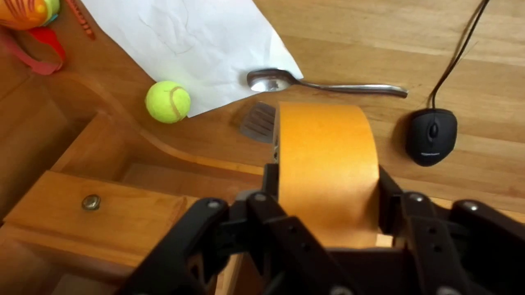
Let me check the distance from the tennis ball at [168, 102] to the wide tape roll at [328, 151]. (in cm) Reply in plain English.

The segment joining the tennis ball at [168, 102] and the wide tape roll at [328, 151] has a length of 32.1 centimeters.

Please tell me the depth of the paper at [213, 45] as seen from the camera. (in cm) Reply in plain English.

In this image, the depth of the paper at [213, 45] is roughly 38.2 centimeters.

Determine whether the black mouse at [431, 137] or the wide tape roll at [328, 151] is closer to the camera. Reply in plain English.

Looking at the black mouse at [431, 137] and the wide tape roll at [328, 151], what sits nearer the lens is the wide tape roll.

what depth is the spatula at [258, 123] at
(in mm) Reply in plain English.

The camera sees the spatula at [258, 123] at a depth of 453 millimeters.

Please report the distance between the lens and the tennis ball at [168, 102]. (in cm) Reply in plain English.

Along the camera's viewing axis, the tennis ball at [168, 102] is 41.7 centimeters out.

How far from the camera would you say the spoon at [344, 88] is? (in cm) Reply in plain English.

Along the camera's viewing axis, the spoon at [344, 88] is 39.0 centimeters out.

